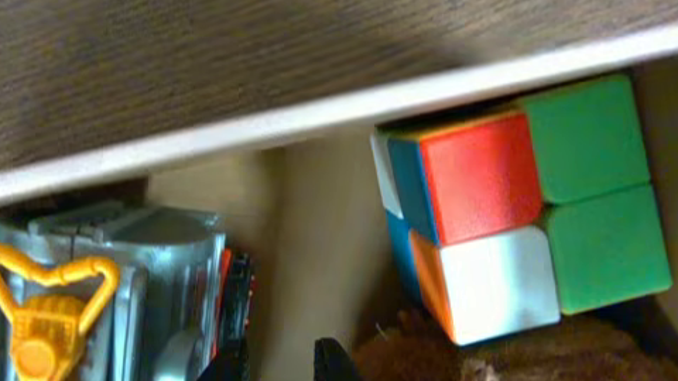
Operator: What is the depth value of the colourful cube seen at (605, 234) in cm? Round it. Don't use digits.
Robot: ten centimetres
